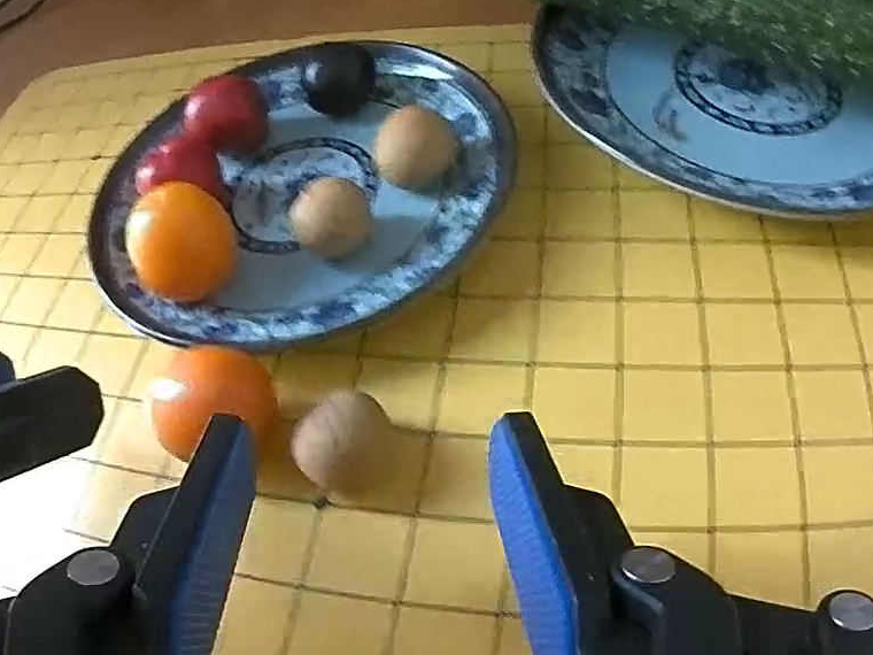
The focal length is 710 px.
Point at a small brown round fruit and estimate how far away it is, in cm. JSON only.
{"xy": [332, 222], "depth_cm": 20.2}
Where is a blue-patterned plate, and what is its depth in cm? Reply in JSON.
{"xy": [741, 135], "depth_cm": 21.5}
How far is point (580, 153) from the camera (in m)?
0.232
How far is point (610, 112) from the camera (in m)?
0.230
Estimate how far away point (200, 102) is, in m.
0.241
